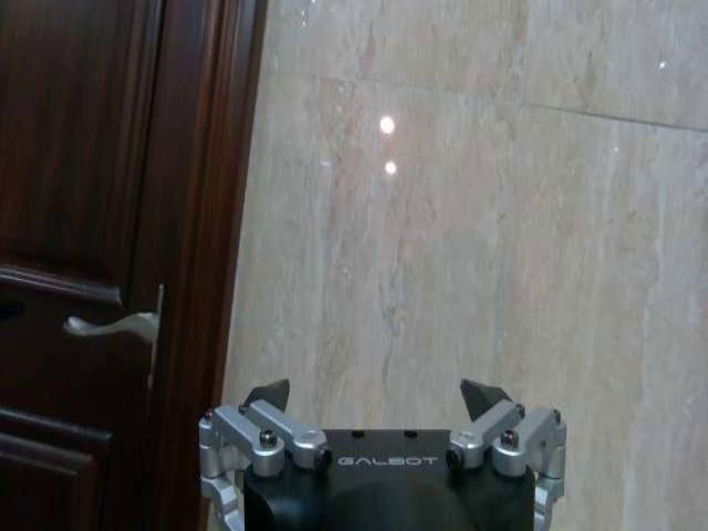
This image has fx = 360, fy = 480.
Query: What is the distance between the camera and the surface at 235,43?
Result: 33.1 centimetres
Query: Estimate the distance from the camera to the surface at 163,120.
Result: 45.8 centimetres
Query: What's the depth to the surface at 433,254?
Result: 32.2 centimetres
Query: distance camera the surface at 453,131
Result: 32.5 centimetres
